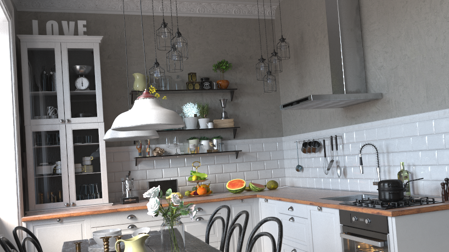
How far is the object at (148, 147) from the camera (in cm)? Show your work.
Endpoints: (148, 139), (148, 156)
True size: about 21.0 cm
Size in pixels = 156 - 139 = 17 px
Focal length: about 490 px
Depth = focal length * true size / size in pixels = 490 * 21.0 / 17 = 605.3 cm
